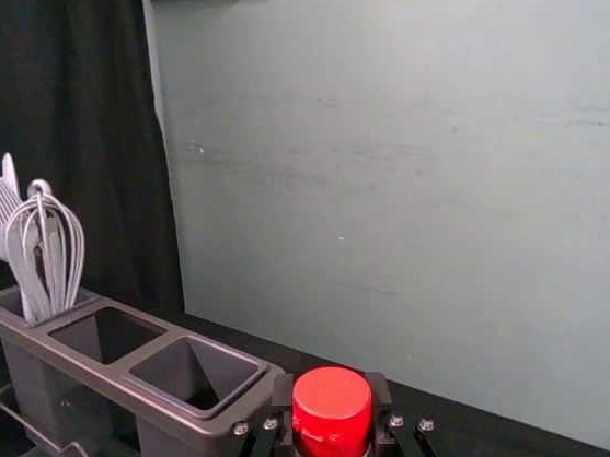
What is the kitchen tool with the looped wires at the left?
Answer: It is a whisk.
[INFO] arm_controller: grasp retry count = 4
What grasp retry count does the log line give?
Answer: 4
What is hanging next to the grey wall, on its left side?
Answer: A black curtain is hanging next to the grey wall.
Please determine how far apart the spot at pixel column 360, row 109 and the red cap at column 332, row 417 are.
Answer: 63.9 centimeters.
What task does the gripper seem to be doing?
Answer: Holding or moving a red object
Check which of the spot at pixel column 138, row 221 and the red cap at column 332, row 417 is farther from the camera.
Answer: The spot at pixel column 138, row 221.
